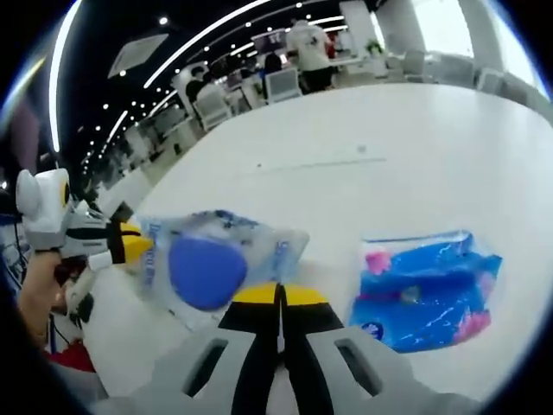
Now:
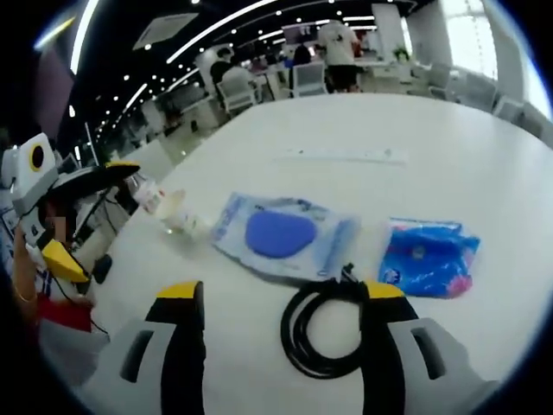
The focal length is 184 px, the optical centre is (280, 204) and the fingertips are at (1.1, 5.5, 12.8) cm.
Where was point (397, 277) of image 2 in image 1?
[379, 332]
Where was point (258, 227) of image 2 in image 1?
[181, 264]
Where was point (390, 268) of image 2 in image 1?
[367, 320]
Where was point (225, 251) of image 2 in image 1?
[162, 301]
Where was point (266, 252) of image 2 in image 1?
[195, 302]
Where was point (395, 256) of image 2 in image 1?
[373, 302]
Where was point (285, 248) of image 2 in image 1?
[215, 295]
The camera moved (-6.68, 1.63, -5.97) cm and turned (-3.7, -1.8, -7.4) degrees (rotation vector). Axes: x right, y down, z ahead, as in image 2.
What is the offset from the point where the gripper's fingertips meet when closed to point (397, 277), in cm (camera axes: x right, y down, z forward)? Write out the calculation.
Same point in image 1: (379, 332)
Lens distortion: too large to triangulate
Depth ≈ 15.9 cm
Right of the camera ≈ 12.8 cm
Down from the camera ≈ 8.0 cm
From the fingertips = (right, down, depth) - fingertips = (12.8, 8.0, 15.9) - (1.1, 5.5, 12.8) = (11.7, 2.5, 3.1) cm
Would closing now pinch that exact spot? no
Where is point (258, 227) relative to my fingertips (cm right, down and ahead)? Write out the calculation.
Same point in image 1: (181, 264)
Lens distortion: too large to triangulate
Depth ≈ 26.9 cm
Right of the camera = (x - centre x) · depth / focal length = (258 - 280) · 26.9 / 184 = -3.2 cm
Down from the camera = (y - centre y) · depth / focal length = (227 - 204) · 26.9 / 184 = 3.4 cm
From the fingertips = (right, down, depth) - fingertips = (-3.2, 3.4, 26.9) - (1.1, 5.5, 12.8) = (-4.3, -2.1, 14.1) cm
Would closing now pinch that exact spot? no
